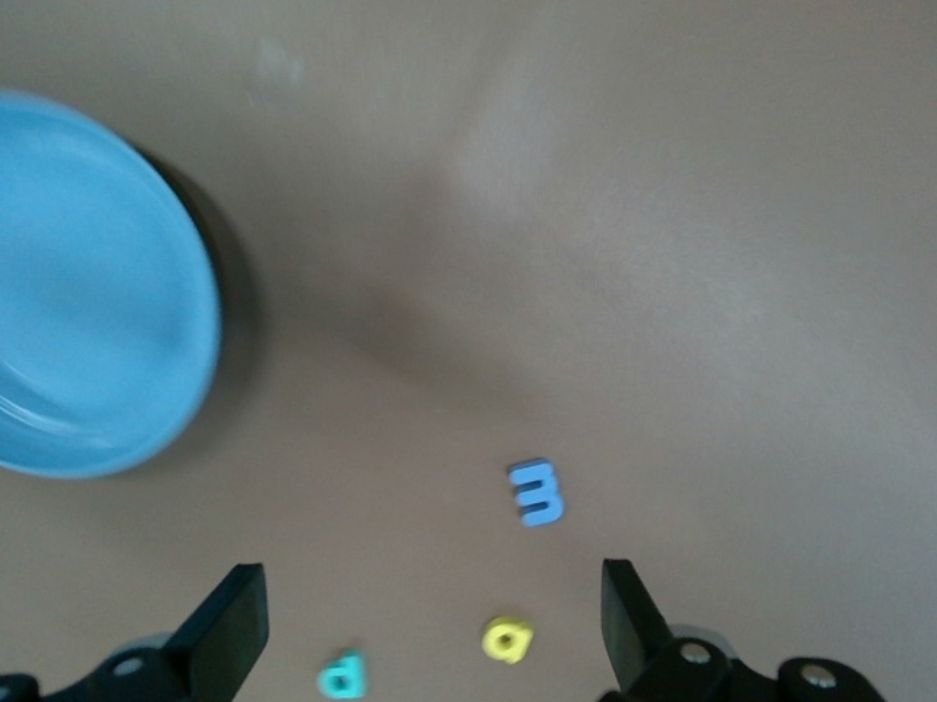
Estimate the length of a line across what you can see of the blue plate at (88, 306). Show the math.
True size ≈ 18.5 cm
Opposite edges: (111, 132), (111, 473)
Size in pixels = 473 − 132 = 341 px
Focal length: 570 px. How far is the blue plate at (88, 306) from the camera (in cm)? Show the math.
Distance = focal length × true size / size in pixels = 570 × 18.5 / 341 = 30.9 cm
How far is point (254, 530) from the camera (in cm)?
35.1
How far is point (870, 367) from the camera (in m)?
0.306
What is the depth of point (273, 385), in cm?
32.8
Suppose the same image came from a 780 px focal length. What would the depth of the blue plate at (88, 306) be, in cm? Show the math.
Distance = focal length × true size / size in pixels = 780 × 18.5 / 341 = 42.3 cm
